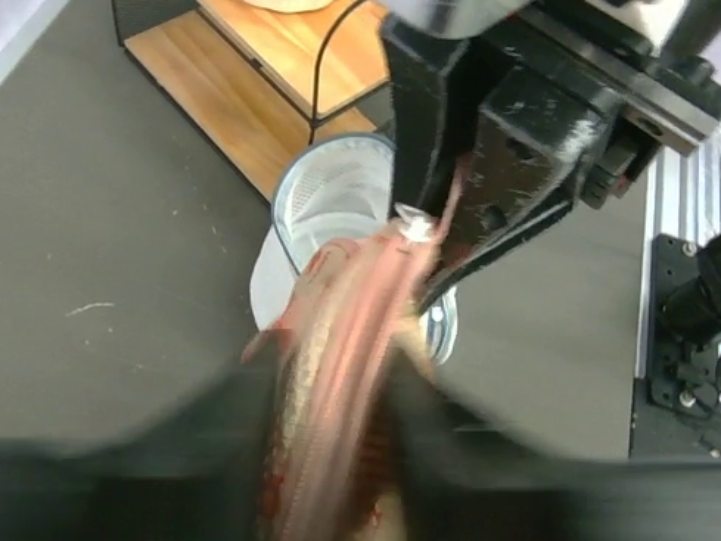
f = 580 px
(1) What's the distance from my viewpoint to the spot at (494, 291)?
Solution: roughly 58.7 cm
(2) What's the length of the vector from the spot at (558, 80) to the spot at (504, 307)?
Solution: roughly 47.9 cm
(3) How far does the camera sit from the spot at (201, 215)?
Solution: roughly 55.8 cm
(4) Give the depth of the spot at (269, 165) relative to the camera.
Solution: roughly 58.4 cm
